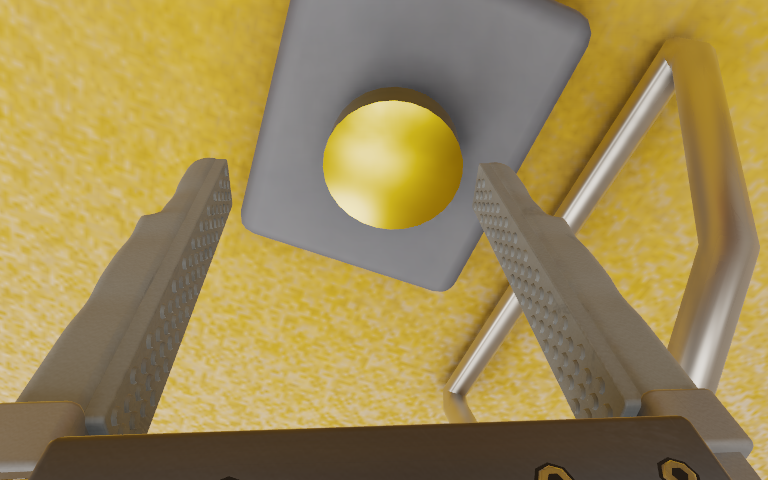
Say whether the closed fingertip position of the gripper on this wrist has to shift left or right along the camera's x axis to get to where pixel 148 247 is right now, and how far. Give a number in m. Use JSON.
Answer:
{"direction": "left", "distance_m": 0.043}

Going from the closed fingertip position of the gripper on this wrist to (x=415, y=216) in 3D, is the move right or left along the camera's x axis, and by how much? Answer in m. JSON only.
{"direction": "right", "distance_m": 0.023}

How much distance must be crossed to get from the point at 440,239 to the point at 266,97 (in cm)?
10.8

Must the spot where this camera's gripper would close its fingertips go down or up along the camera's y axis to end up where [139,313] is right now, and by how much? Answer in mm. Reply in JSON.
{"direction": "down", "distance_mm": 33}

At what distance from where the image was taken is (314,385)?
34.7 cm

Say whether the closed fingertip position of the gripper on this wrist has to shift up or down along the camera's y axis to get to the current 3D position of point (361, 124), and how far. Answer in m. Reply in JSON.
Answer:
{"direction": "up", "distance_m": 0.025}

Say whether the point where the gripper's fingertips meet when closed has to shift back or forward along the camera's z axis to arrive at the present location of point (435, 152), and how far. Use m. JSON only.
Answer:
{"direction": "forward", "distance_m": 0.026}

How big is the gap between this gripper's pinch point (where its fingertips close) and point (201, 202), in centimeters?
5.3

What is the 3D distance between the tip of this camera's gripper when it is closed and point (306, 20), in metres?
0.08

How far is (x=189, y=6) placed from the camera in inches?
8.62

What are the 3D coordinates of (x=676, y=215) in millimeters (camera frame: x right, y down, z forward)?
(153, -13, 262)

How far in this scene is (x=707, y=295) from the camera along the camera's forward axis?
14.9 cm

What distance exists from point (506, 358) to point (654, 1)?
0.699 feet

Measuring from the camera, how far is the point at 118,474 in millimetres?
56

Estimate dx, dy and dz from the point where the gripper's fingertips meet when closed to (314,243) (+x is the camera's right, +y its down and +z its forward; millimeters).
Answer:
(-26, 20, 87)

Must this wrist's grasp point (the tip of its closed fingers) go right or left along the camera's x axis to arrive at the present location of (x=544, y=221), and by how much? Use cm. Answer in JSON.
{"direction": "right", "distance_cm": 5.2}

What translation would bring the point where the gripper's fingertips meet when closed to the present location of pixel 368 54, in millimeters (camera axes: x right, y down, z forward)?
(3, -56, 36)

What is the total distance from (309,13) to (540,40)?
91mm

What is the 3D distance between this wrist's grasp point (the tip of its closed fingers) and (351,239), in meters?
0.09

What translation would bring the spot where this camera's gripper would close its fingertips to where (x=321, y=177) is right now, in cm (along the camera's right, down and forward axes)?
(-2.0, -1.0, 6.7)
